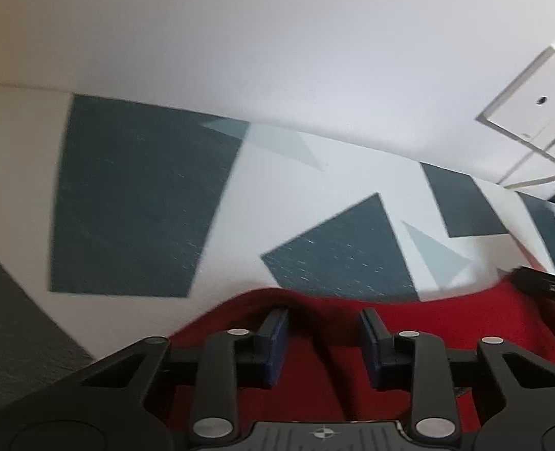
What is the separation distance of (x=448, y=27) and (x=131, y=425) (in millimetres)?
243

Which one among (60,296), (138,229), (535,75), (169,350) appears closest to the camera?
(169,350)

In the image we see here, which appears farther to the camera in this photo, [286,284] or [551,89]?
[551,89]

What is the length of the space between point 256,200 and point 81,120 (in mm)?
103

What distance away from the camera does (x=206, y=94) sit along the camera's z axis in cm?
21.0

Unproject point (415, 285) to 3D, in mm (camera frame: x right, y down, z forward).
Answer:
(83, 36, 219)

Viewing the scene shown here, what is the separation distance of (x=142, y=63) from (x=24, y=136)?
0.239 ft

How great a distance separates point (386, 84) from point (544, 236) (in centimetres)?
28.2

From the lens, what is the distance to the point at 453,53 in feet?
0.694

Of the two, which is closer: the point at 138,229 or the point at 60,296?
the point at 60,296

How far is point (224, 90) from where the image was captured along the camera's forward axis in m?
0.211

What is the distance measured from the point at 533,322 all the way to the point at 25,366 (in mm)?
311

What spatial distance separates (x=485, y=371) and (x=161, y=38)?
19.7 cm

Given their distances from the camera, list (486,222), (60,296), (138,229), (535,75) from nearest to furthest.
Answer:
(60,296)
(138,229)
(535,75)
(486,222)

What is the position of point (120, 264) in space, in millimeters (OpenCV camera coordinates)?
(-65, 16, 148)

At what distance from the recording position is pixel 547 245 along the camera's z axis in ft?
1.142

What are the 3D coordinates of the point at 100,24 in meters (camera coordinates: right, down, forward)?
(-0.091, -0.099, 0.157)

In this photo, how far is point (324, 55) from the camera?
0.203m

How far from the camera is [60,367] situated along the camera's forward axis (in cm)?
11.6

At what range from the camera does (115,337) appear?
13.2 cm

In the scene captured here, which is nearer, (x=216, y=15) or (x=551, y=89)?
(x=216, y=15)

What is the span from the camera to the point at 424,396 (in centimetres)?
6.6

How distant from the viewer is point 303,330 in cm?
15.5
